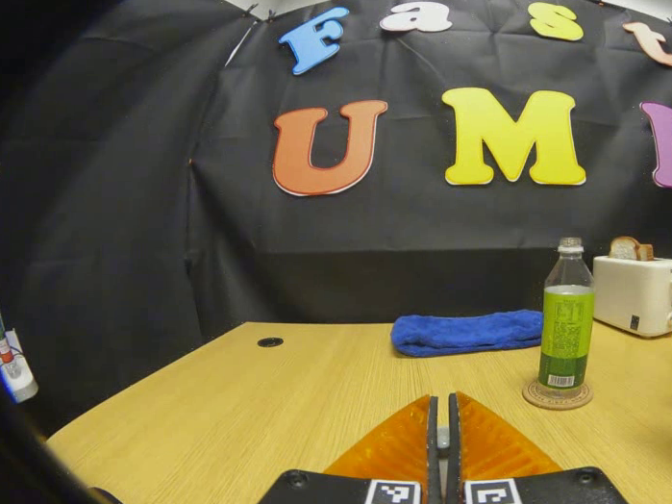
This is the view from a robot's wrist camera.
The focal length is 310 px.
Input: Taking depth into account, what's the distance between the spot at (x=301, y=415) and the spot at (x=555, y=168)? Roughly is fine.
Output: It comes to 71 cm.
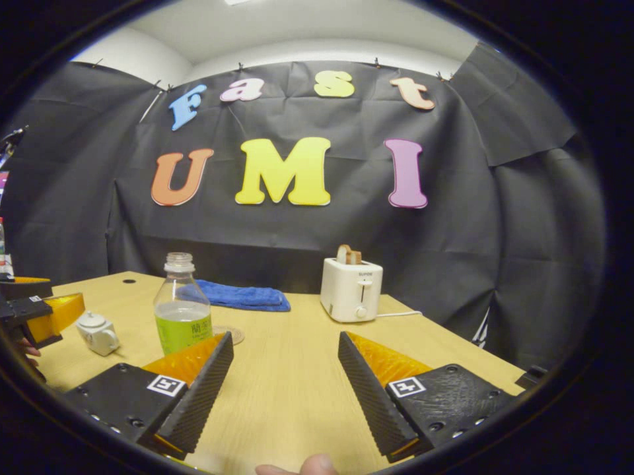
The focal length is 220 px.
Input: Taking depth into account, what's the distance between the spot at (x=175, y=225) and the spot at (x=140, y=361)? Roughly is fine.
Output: It comes to 70 cm.
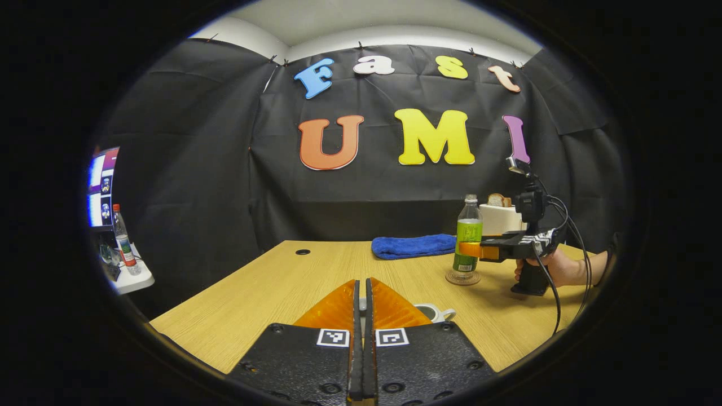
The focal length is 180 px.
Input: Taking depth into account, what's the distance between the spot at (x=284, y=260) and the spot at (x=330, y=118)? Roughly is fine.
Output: It comes to 70 cm.
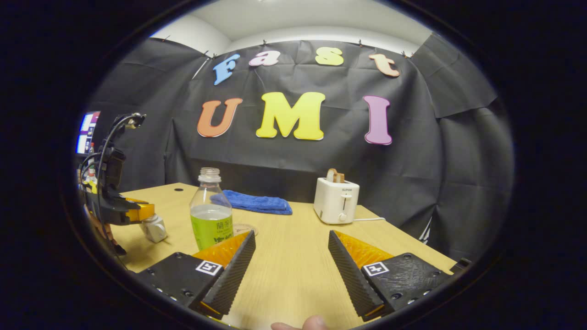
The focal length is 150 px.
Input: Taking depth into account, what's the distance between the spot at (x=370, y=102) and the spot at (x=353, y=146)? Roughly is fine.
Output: It comes to 32 cm.
